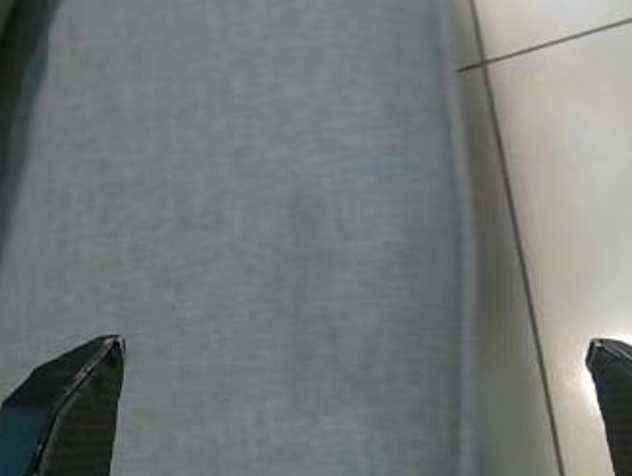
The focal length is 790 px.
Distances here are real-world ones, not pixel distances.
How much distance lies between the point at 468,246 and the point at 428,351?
36 millimetres

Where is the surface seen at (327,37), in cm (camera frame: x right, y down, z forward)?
(0.4, -7.1, 27.9)

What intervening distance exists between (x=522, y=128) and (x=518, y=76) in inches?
2.10

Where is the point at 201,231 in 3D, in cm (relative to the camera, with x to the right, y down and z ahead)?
(-3.9, -0.2, 26.6)

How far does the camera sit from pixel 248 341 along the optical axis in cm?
24.6

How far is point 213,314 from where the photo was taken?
0.253m

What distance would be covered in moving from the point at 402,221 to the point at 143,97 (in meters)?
0.116

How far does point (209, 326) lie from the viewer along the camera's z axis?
0.829 ft

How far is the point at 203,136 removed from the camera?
0.922 feet

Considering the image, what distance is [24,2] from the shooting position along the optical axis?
1.103ft

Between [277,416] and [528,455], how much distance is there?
380mm

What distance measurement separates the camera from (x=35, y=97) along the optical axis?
31.2 centimetres

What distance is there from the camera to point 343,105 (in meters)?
0.266

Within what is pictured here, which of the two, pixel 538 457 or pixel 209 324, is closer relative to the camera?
pixel 209 324

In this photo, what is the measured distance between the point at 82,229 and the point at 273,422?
0.103 metres

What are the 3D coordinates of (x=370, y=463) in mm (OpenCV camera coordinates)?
(16, 65, 226)

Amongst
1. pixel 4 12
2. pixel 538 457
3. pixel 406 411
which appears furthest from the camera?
pixel 538 457

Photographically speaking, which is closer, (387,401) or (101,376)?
(101,376)

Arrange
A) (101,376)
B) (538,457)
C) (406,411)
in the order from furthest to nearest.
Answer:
(538,457) > (406,411) > (101,376)

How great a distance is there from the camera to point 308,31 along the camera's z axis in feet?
0.929

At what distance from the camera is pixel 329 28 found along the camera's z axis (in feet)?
0.921

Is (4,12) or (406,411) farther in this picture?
(4,12)

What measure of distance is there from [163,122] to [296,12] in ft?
0.208
